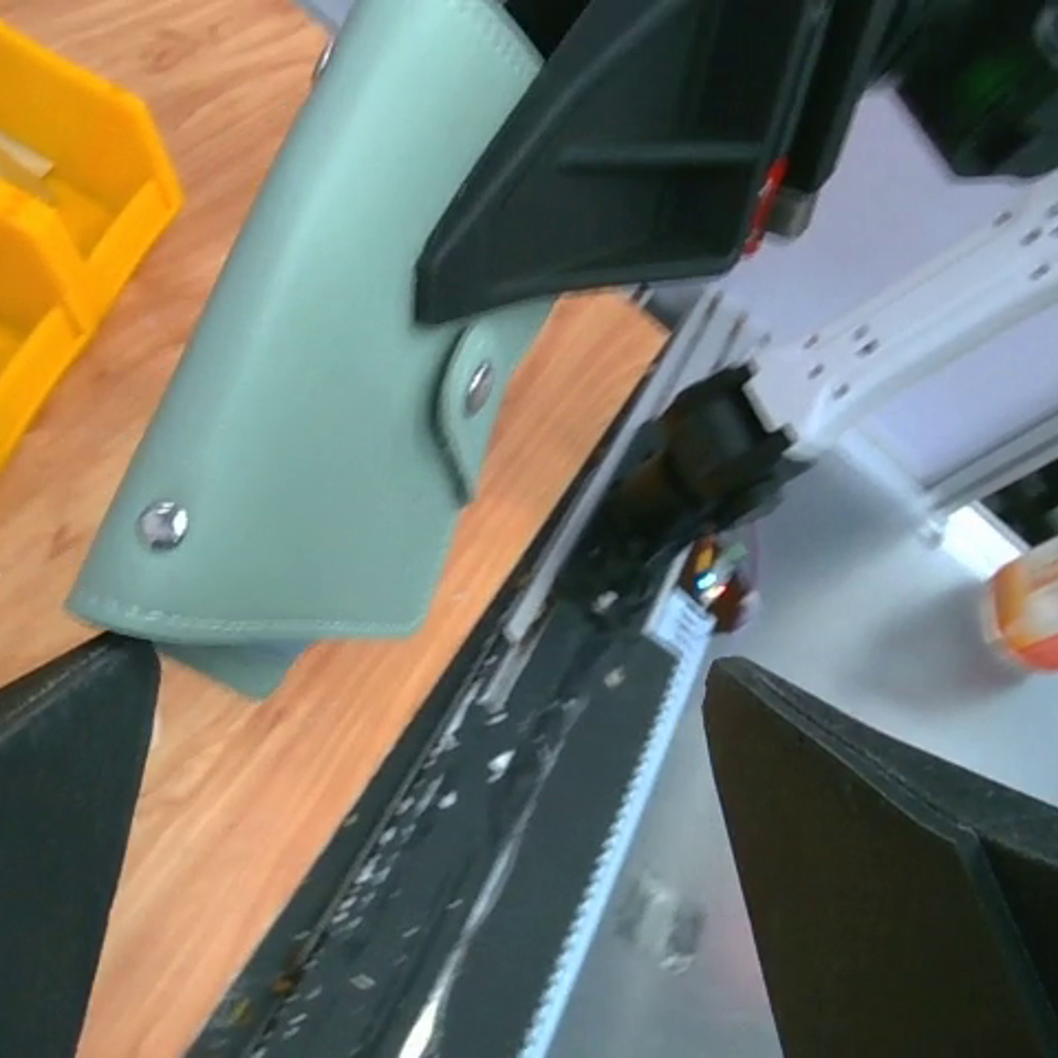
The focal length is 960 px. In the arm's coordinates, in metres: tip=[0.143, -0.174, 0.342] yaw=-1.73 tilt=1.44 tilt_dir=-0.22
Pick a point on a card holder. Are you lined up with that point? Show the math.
Card holder: pixel (296, 490)
Where the gripper would land if lowered vertically: (94, 944)
Gap right in the image ≈ -0.025 m (as if seen from straight overhead; perspective puts the point's pixel right of the landing spot)
Gap up in the image ≈ 0.020 m
Image right, in the arm's axes = (cos(yaw), sin(yaw)) = (cos(-1.73), sin(-1.73)) = (-0.159, -0.987)
Image up, in the arm's axes = (-sin(yaw), cos(yaw)) = (0.987, -0.159)
Move = gap right × image right + gap up × image up = -0.025 × (-0.159, -0.987) + 0.020 × (0.987, -0.159) = (0.024, 0.021) m
New position = tip + move = (0.143, -0.174) + (0.024, 0.021) = (0.167, -0.153) m
Length of the move = √(0.024² + 0.021²) = 0.032 m
Lined up (within 0.02 m)? 0.032 ≥ 0.02, so no
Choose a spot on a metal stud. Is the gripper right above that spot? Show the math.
Metal stud: pixel (166, 519)
Where the gripper would land if lowered vertically: (94, 944)
Gap right in the image ≈ -0.044 m (as if seen from straight overhead; perspective puts the point's pixel right of the landing spot)
Gap up in the image ≈ 0.008 m
Image right, in the arm's axes = (cos(yaw), sin(yaw)) = (cos(-1.73), sin(-1.73)) = (-0.159, -0.987)
Image up, in the arm's axes = (-sin(yaw), cos(yaw)) = (0.987, -0.159)
Move = gap right × image right + gap up × image up = -0.044 × (-0.159, -0.987) + 0.008 × (0.987, -0.159) = (0.015, 0.042) m
New position = tip + move = (0.143, -0.174) + (0.015, 0.042) = (0.158, -0.132) m
Length of the move = √(0.015² + 0.042²) = 0.045 m
Lined up (within 0.02 m)? 0.045 ≥ 0.02, so no
